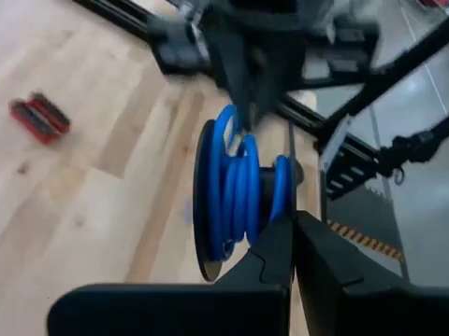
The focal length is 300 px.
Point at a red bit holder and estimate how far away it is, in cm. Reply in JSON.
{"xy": [37, 113], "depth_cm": 41.9}
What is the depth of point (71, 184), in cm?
42.2
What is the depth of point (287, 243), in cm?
7.7
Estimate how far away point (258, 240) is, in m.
0.078
